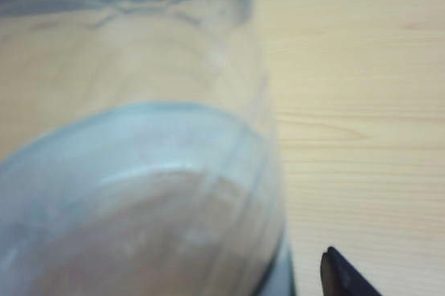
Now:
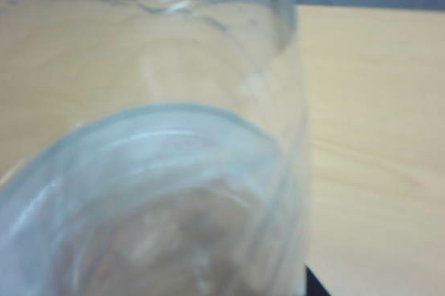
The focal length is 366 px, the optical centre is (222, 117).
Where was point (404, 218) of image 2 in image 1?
[355, 173]
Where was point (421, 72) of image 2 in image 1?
[365, 35]
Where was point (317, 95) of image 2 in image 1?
[268, 72]
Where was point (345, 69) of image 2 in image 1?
[293, 44]
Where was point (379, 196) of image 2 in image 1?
[331, 156]
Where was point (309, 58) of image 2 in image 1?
[258, 39]
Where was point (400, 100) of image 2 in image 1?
[346, 64]
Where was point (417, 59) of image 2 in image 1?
[360, 23]
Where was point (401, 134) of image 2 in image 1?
[349, 95]
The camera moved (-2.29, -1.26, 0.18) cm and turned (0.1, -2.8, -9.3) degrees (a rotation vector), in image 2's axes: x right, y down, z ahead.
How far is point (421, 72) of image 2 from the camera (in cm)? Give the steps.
Same point in image 1: (365, 35)
Lens distortion: small
Corrected for the turn = (365, 35) rotated by (-0.1, 2.8, 9.3) degrees = (398, 60)
Shift in x = 398 − 421 = -23 px
Pixels from centre = 398 − 222 = 176 px
Depth = (focal length × move right − pixels from centre × move ahead) / shift = (366 × (-2.29) − 176 × 0.18) / (-23) = (-838.14 − 31.68) / (-23) = -869.82 / (-23) = 37.8 cm
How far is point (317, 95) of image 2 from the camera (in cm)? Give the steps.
Same point in image 1: (268, 72)
Lens distortion: small
Corrected for the turn = (268, 72) rotated by (-0.1, 2.8, 9.3) degrees = (293, 82)
Shift in x = 293 − 317 = -24 px
Pixels from centre = 293 − 222 = 71 px
Depth = (focal length × move right − pixels from centre × move ahead) / shift = (366 × (-2.29) − 71 × 0.18) / (-24) = (-838.14 − 12.78) / (-24) = -850.92 / (-24) = 35.5 cm
